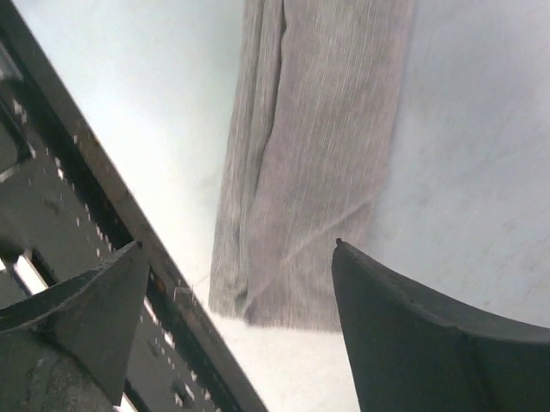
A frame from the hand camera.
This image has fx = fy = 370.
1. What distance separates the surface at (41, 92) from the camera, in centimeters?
Around 19.6 centimeters
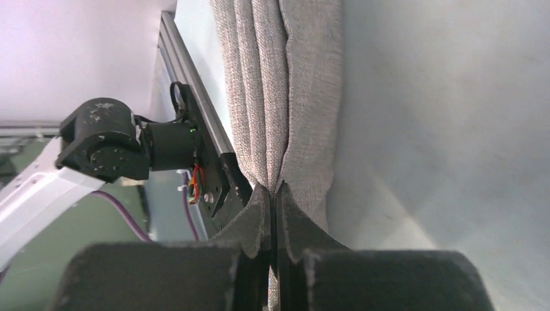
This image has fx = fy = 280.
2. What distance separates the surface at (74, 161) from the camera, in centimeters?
Around 28.7 centimeters
